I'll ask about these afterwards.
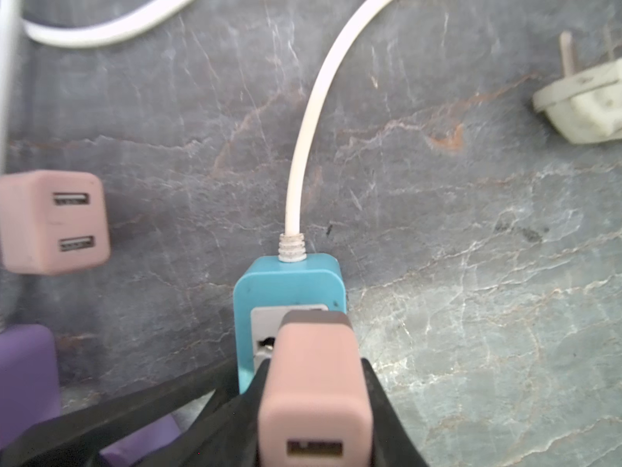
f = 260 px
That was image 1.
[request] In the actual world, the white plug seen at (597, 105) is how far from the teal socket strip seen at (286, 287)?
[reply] 0.15 m
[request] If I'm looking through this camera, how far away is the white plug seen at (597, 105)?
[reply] 0.11 m
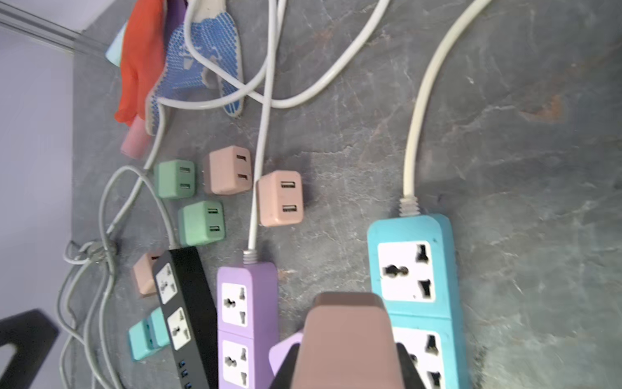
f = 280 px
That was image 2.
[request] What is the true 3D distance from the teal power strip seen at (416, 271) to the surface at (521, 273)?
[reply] 0.06 m
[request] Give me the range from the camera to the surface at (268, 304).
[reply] 0.26 m
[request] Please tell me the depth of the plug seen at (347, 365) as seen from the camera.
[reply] 0.06 m
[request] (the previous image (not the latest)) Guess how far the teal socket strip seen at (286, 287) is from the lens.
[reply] 0.11 m
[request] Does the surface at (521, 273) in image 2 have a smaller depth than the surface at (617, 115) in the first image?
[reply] no
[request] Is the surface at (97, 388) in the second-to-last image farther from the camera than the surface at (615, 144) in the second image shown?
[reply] yes
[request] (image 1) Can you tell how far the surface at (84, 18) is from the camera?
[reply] 0.13 m
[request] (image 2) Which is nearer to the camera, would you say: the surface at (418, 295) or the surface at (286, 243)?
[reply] the surface at (418, 295)
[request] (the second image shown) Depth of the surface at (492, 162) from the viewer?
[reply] 0.16 m
